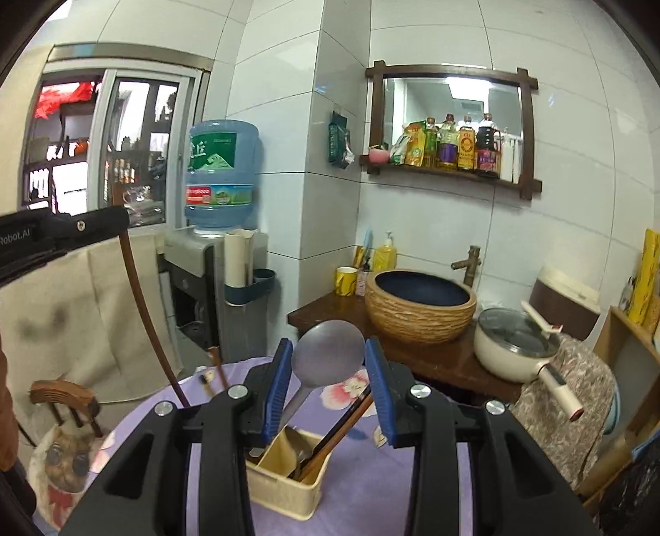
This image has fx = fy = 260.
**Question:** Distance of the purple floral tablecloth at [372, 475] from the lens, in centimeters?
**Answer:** 31.3 centimeters.

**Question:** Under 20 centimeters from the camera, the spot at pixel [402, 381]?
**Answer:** Yes.

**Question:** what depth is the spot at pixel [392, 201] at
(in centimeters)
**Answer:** 107.6 centimeters.

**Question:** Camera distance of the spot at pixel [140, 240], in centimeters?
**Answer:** 79.5 centimeters.

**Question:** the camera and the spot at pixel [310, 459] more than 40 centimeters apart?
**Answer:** No.

